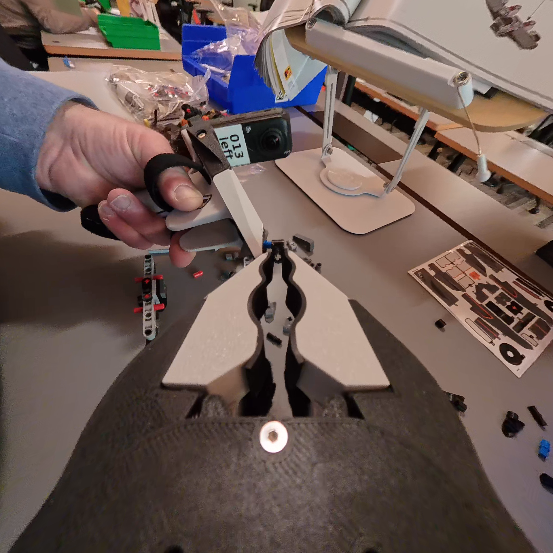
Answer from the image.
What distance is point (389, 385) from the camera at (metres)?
Estimated at 0.064 m.

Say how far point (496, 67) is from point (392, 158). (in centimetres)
Close to 30.8 cm.

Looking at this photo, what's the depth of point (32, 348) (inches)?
Somewhere near 7.5 in.

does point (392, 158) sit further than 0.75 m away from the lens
no

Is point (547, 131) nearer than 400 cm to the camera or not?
yes

